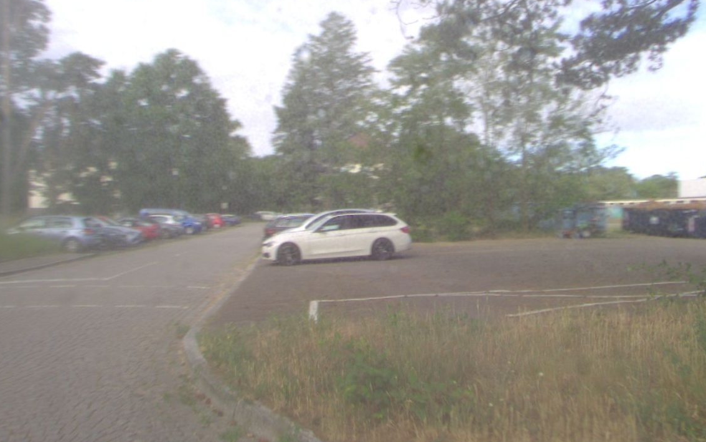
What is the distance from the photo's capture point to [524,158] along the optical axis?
26.7 meters

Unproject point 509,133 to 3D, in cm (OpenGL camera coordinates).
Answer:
(778, 416, -2995)

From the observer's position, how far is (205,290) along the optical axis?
506 inches

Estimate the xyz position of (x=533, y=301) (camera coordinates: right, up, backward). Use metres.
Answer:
(2.82, -1.20, -9.47)

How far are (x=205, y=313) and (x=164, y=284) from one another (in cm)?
405

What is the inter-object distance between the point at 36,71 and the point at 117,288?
64.8 meters

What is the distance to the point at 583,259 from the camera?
16.4m

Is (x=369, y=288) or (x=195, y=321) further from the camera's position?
(x=369, y=288)

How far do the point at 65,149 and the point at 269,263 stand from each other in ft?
196

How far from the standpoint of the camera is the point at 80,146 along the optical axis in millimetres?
71890

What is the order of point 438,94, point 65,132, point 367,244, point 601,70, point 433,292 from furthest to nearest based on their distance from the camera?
point 65,132 → point 438,94 → point 367,244 → point 601,70 → point 433,292

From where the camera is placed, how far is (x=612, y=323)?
684cm

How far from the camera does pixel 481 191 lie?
89.0 ft

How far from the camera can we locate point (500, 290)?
36.2 ft

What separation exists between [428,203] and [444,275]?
55.8 feet

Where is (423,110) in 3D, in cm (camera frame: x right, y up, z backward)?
(296, 444, -2538)

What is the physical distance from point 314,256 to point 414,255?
11.9 ft

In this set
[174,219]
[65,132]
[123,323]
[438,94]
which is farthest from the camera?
[65,132]

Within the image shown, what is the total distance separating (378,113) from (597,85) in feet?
53.8

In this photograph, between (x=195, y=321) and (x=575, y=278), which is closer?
(x=195, y=321)

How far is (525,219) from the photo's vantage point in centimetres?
2877

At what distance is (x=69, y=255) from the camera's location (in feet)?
71.1

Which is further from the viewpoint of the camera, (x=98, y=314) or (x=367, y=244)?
(x=367, y=244)
